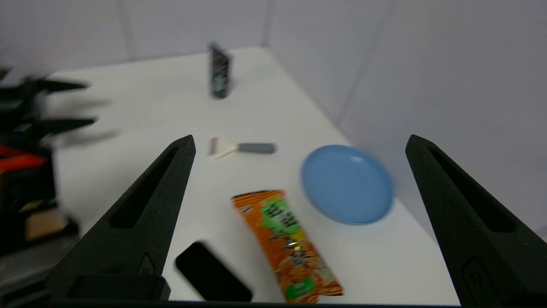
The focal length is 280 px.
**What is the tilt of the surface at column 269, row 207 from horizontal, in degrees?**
12 degrees

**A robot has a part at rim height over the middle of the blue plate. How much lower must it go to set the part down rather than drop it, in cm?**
1.7 cm

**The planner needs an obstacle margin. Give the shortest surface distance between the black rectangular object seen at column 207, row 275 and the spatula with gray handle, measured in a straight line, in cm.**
18.9 cm

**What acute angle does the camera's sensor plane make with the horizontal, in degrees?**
42 degrees

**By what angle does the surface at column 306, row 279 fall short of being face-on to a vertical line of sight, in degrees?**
9 degrees

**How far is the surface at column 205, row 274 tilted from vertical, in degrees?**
88 degrees

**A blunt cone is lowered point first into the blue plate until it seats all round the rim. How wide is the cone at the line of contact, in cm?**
18.4 cm

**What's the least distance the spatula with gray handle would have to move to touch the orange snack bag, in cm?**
11.0 cm

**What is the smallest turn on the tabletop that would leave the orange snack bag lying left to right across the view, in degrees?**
61 degrees

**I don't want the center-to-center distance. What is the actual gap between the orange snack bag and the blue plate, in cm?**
6.0 cm

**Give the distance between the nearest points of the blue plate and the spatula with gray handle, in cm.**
6.9 cm

